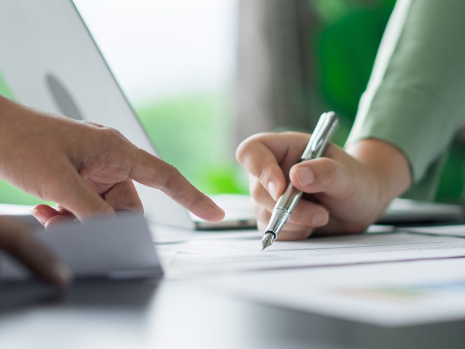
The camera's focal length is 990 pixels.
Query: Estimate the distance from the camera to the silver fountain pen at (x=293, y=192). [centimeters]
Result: 71.9
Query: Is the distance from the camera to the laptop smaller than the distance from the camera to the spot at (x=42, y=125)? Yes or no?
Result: No
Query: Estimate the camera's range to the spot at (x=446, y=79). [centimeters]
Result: 92.6
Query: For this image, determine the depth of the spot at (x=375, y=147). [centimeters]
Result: 86.5
